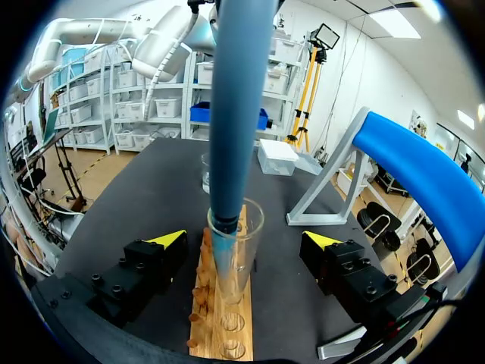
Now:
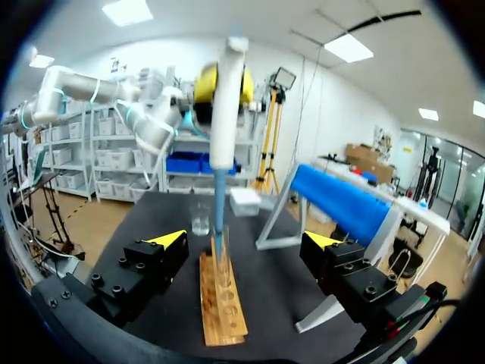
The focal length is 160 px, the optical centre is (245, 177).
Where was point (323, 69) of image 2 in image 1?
[367, 38]
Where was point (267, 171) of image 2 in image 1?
[300, 130]
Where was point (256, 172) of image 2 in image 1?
[288, 130]
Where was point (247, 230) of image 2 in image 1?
[278, 194]
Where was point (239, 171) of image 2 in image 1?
[269, 127]
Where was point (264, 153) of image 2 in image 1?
[298, 111]
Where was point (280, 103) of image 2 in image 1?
[319, 63]
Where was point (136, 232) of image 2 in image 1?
[132, 186]
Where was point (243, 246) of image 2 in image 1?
[270, 218]
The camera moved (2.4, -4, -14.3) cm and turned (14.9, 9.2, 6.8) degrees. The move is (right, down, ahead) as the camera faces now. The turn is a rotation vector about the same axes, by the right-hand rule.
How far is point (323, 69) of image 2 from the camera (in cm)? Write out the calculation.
Same point in image 1: (367, 38)
Lens distortion: too large to triangulate
Depth: about 229.8 cm
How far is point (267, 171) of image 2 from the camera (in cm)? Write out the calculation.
Same point in image 1: (300, 130)
Lens distortion: small
Corrected for the turn = (300, 130) rotated by (-14.9, -9.2, -6.8) degrees = (268, 170)
Disparity in x = 268 - 267 = 1 px, too small to triangulate
Depth: about 216.9 cm
